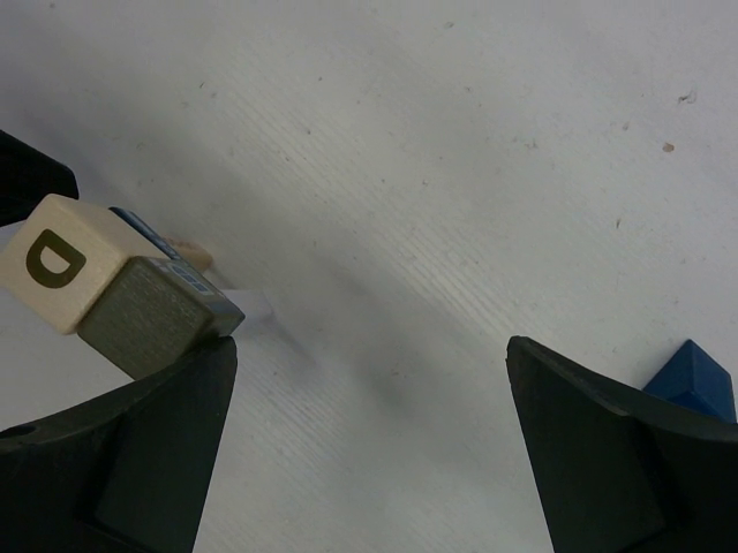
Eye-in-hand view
How far off is the spot at pixel [656, 182] from whoever took this picture? (Unit: millimeters) Just the number.
229
what is the distance from camera to the loose blue block at [691, 378] minus the distance to the cube at [107, 289]
(Unit: millimeters) Just the number.
80
Compare the spot at pixel [596, 294] with the spot at pixel [564, 370]: which one is closer to the camera?
spot at pixel [564, 370]
How far is the spot at pixel [281, 271] from me, looking through this camera? (Unit: millimeters) Just the number.
229
